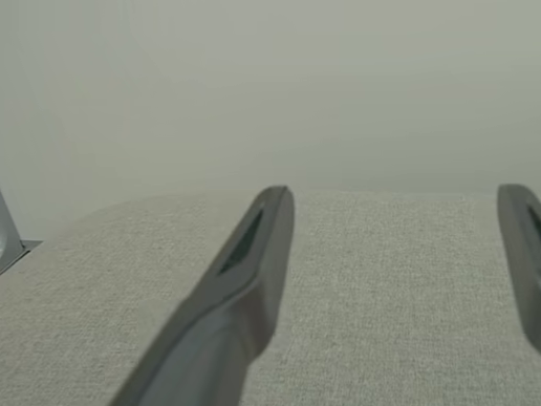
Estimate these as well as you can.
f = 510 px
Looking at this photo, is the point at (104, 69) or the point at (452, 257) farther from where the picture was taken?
The point at (104, 69).
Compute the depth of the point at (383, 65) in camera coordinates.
68.2 cm.
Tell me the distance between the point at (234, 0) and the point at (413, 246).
49.0 cm.
